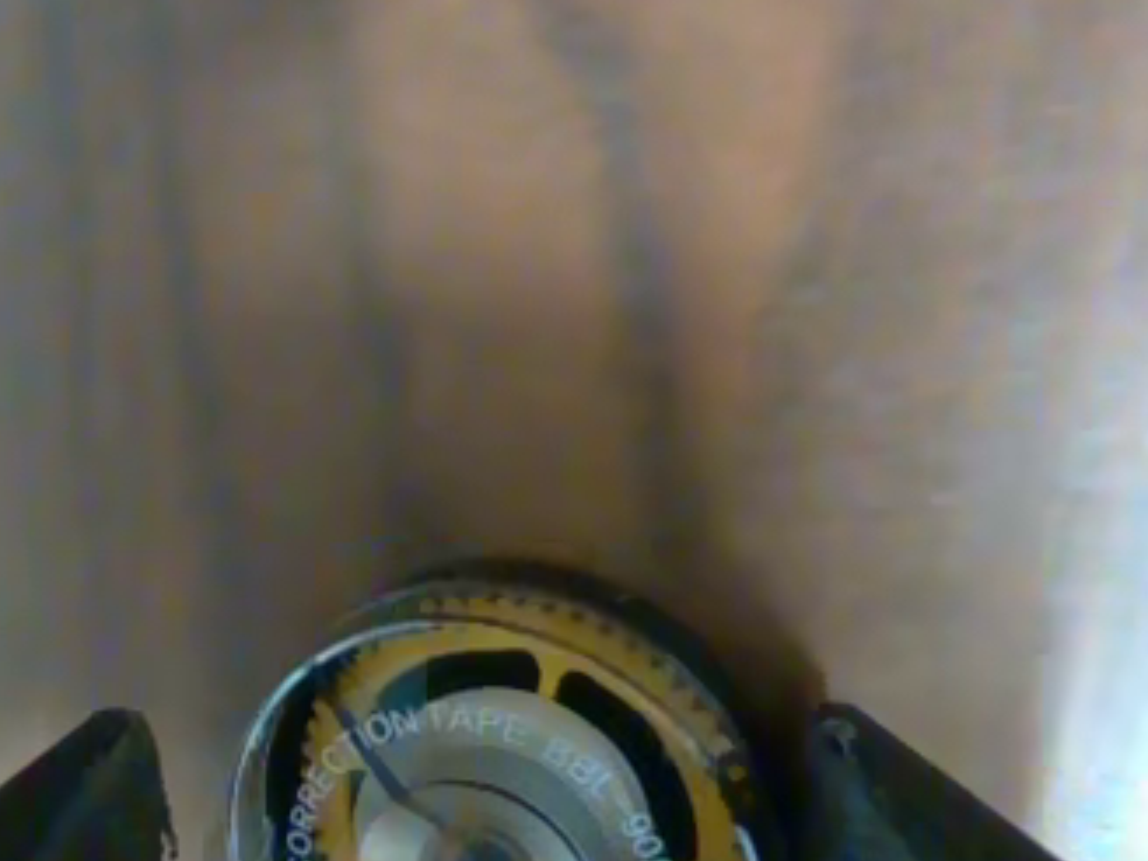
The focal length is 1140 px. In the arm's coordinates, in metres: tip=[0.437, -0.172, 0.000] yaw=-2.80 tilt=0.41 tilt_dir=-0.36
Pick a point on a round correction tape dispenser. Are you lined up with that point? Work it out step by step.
Round correction tape dispenser: pixel (502, 806)
Where the gripper would land: (469, 799)
Offset right in the image ≈ 0.005 m
Offset up in the image ≈ 0.003 m
Image right, in the arm's axes = (cos(yaw), sin(yaw)) = (cos(-2.80), sin(-2.80)) = (-0.942, -0.335)
Image up, in the arm's axes = (-sin(yaw), cos(yaw)) = (0.335, -0.942)
Move = offset right × image right + offset up × image up = 0.005 × (-0.942, -0.335) + 0.003 × (0.335, -0.942) = (-0.004, -0.005) m
Target = tip + move = (0.437, -0.172) + (-0.004, -0.005) = (0.433, -0.177) m
Distance to move = √((-0.004)² + (-0.005)²) = 0.006 m
Lined up (within 0.02 m)? 0.006 < 0.02, so yes
